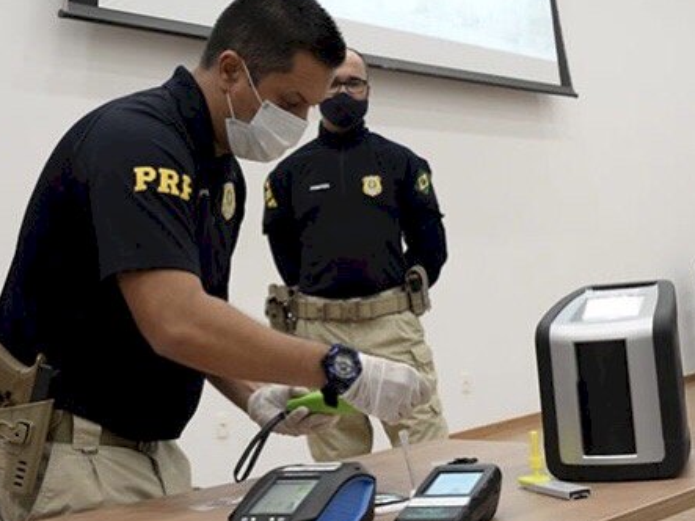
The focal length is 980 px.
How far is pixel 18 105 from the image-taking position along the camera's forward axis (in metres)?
3.34

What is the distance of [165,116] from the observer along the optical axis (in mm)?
1340

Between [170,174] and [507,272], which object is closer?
[170,174]

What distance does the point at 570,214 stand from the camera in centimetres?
594

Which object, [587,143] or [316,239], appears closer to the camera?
[316,239]

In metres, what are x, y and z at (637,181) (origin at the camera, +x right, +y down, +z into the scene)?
(1.92, -0.52, 6.56)

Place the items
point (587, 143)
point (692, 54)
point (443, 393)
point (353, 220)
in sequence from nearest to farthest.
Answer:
point (353, 220) < point (443, 393) < point (587, 143) < point (692, 54)

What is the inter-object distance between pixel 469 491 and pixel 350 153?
71.5 inches

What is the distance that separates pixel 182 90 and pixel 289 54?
165 mm

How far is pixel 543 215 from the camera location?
5.72 meters

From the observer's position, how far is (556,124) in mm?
5852

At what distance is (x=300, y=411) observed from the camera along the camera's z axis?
1.39 metres

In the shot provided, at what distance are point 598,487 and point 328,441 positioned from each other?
4.56 ft

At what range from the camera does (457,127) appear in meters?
5.11

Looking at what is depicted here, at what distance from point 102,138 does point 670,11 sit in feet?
21.8

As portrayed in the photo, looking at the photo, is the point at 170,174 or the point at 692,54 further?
the point at 692,54

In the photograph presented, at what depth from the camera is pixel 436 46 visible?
4.95 metres

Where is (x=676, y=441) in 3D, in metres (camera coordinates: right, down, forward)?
(0.42, 0.23, 1.28)

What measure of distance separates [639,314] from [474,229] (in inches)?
154

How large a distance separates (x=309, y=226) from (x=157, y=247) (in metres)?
1.57

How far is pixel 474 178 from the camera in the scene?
5207 mm

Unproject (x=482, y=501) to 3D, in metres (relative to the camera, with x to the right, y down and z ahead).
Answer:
(0.14, 0.26, 1.06)

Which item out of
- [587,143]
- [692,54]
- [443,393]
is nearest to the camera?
[443,393]
